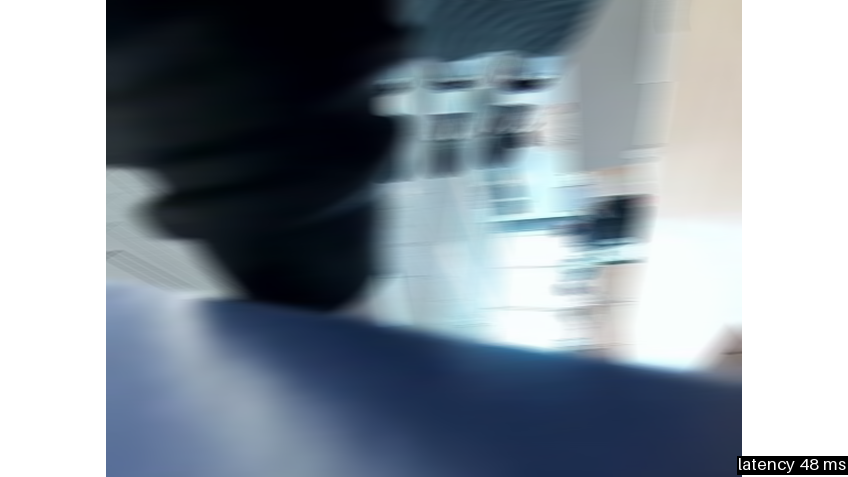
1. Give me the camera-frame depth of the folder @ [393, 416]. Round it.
Roughly 4 cm.
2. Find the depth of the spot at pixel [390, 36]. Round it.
Roughly 5 cm.
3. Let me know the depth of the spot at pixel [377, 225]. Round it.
Roughly 6 cm.
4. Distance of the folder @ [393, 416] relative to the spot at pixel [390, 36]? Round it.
Roughly 5 cm.
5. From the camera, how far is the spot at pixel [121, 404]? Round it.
Roughly 5 cm.
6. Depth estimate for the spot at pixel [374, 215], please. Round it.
Roughly 6 cm.
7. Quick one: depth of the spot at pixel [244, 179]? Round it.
Roughly 5 cm.
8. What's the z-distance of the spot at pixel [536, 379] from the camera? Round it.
Roughly 6 cm.
